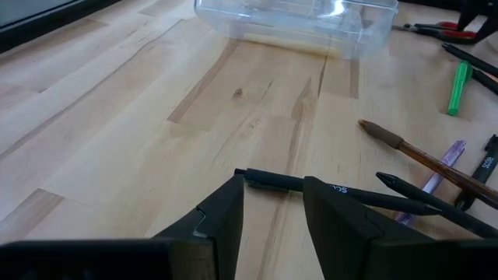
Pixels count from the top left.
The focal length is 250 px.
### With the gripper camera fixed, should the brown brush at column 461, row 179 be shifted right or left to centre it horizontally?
left

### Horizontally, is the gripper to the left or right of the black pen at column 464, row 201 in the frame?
left

